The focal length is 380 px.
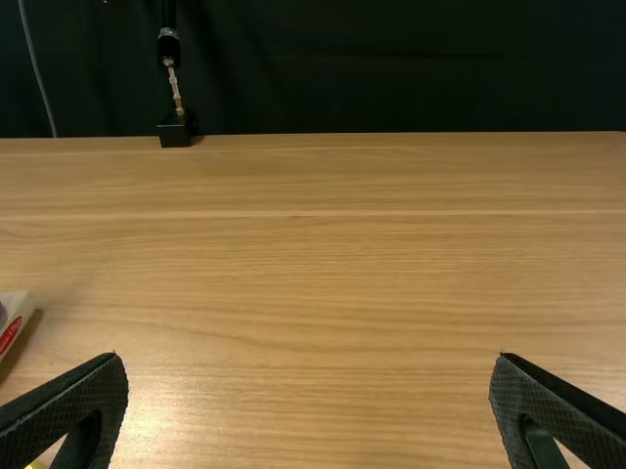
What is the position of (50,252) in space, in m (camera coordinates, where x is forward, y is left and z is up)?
(0.376, 0.256, -0.016)

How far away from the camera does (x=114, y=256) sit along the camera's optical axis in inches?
14.47

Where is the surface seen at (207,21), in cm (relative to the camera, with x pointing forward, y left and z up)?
(62.3, 16.4, 35.6)

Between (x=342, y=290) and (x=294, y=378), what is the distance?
0.091 meters

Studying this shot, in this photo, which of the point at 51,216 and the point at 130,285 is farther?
the point at 51,216

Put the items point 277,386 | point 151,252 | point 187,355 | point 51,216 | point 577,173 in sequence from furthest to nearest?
point 577,173 → point 51,216 → point 151,252 → point 187,355 → point 277,386

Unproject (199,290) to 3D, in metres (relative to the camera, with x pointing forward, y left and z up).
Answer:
(0.325, 0.092, -0.047)

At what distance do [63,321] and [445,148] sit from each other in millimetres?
503

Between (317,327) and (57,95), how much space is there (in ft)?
2.403

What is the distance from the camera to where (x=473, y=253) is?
1.160ft

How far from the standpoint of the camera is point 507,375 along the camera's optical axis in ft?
0.285

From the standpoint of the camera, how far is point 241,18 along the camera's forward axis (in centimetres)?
61.5

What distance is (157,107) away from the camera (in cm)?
71.2

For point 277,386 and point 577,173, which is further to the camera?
point 577,173

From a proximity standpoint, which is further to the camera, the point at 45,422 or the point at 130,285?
the point at 130,285

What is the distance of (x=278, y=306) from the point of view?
308 millimetres

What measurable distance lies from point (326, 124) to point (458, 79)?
0.234 meters

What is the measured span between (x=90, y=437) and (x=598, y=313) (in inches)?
13.60

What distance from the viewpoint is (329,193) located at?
45.0 centimetres

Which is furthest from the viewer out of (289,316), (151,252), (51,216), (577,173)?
(577,173)

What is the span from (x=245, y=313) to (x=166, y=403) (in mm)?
87

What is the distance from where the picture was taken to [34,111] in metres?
0.740

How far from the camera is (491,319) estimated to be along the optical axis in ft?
0.953
